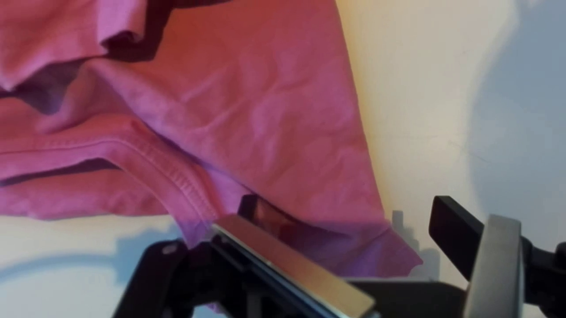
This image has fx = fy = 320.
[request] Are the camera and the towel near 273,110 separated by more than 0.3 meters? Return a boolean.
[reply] False
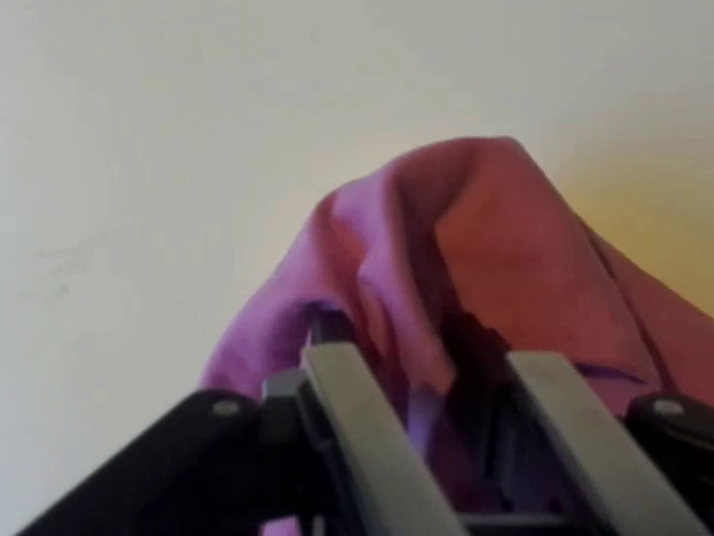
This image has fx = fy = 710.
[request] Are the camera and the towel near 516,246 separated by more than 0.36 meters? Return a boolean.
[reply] False
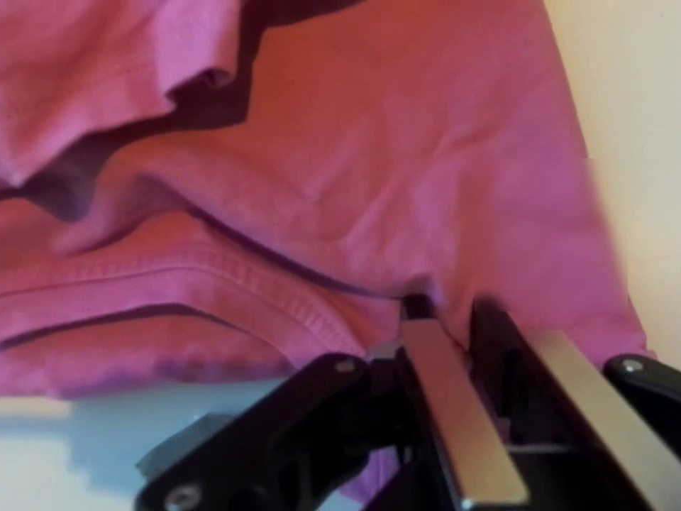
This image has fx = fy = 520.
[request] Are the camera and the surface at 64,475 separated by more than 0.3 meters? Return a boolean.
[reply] False
